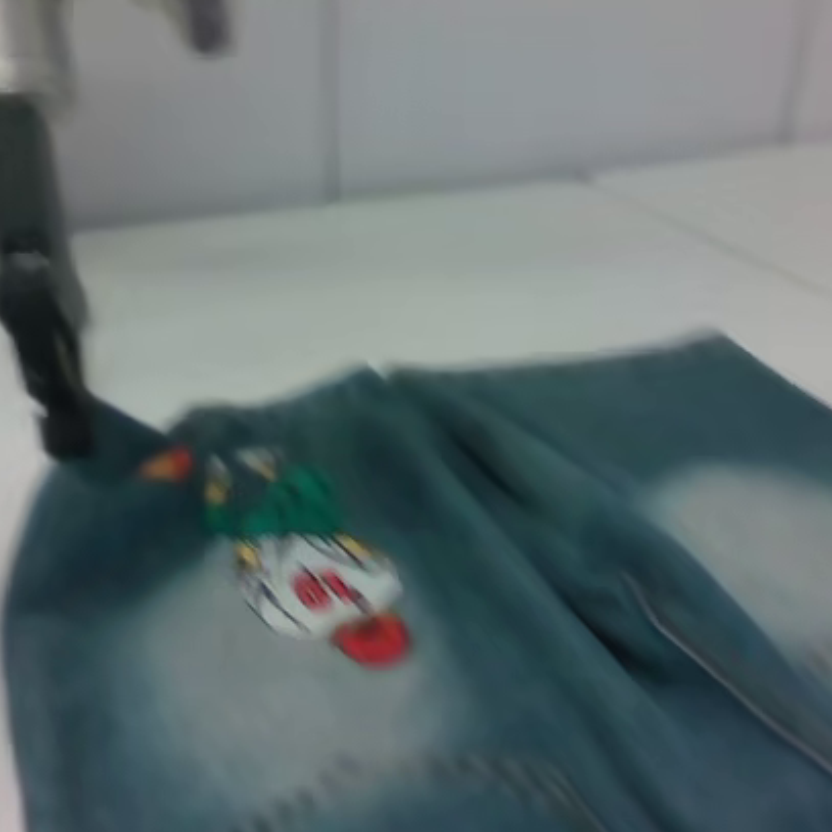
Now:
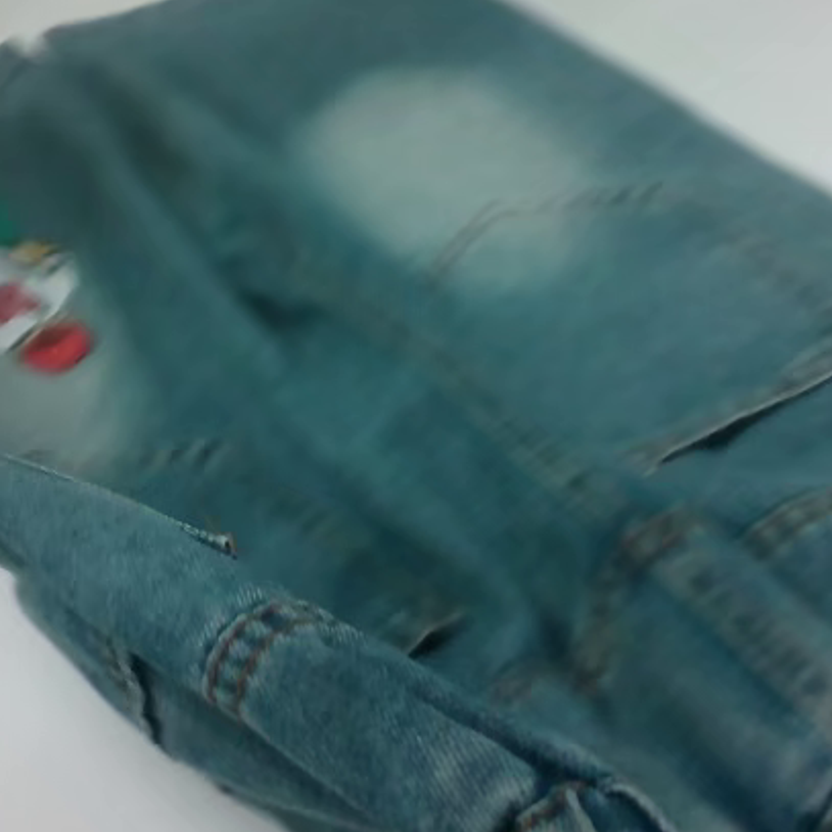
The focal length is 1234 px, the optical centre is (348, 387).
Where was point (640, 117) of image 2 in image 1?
out of view
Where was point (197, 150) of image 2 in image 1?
[538, 499]
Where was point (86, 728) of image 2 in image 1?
out of view
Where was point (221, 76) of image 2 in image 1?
[563, 439]
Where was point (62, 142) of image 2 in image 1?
[398, 461]
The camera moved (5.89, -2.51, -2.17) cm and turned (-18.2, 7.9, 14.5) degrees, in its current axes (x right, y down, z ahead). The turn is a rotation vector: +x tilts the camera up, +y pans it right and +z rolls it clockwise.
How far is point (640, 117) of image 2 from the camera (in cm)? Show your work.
Match in image 1: out of view, so can't triangulate
Depth by eye ≈ 48.2 cm
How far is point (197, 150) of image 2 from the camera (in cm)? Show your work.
Match in image 1: (538, 499)
Lens distortion: small
With the camera's turn undone = (538, 499) rotated by (18.2, -7.9, -14.5) degrees = (341, 76)
Shift in x = 341 − 197 = 144 px
Pixels from centre = 341 − 348 = -7 px
Depth = (focal length × move right − pixels from centre × move ahead) / shift = (1234 × 5.89 − (-7) × (-2.17)) / 144 = (7268.26 − 15.19) / 144 = 7253.07 / 144 = 50.4 cm
